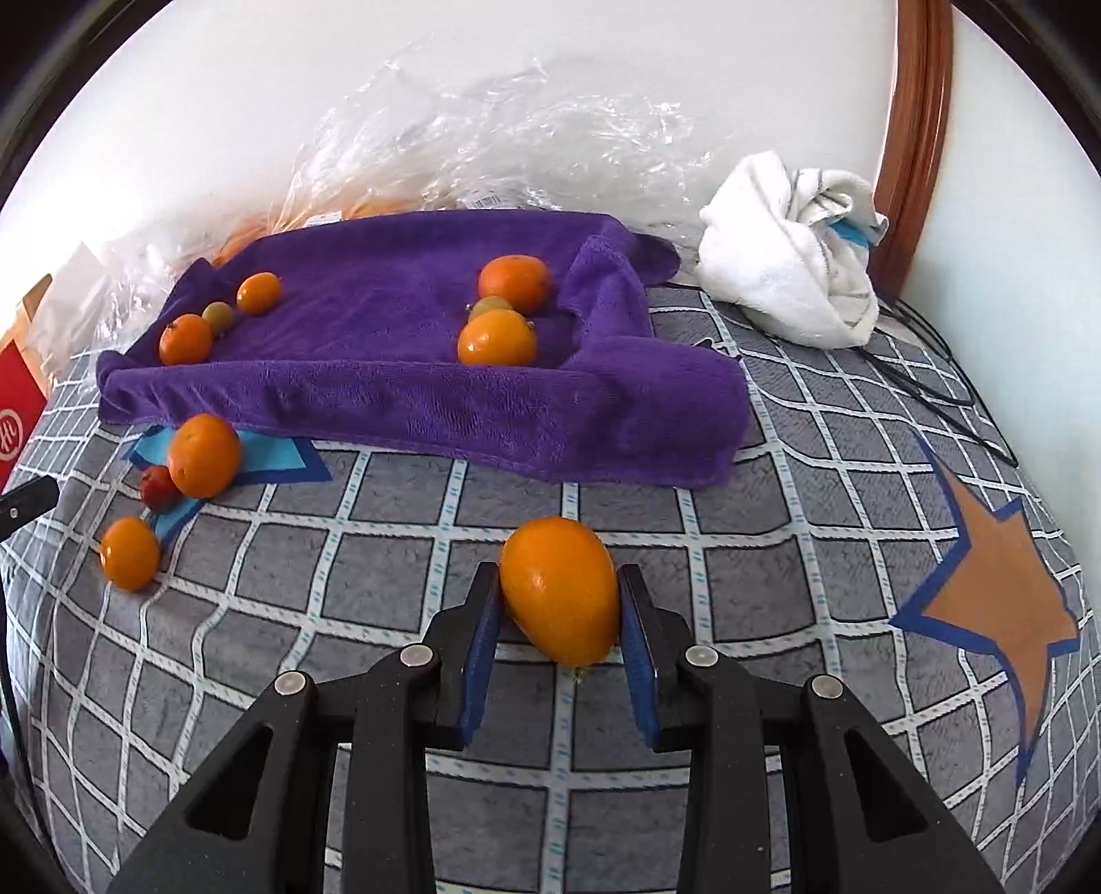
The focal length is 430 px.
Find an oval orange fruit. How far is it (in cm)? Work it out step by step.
Position in the image: (559, 588)
Endpoints: (505, 602), (616, 583)
Apparent size = √((616 − 505)² + (602 − 583)²) = 113 px
Actual size ≈ 2.8 cm
Depth = focal length × actual size ÷ apparent size = 430 × 2.8 ÷ 113 = 10.7 cm
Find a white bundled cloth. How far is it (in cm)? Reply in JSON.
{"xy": [785, 243], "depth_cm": 19.4}
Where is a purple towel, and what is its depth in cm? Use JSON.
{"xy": [605, 408], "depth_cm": 14.2}
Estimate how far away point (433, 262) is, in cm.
27.8
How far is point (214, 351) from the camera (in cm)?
21.2
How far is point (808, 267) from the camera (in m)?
0.194
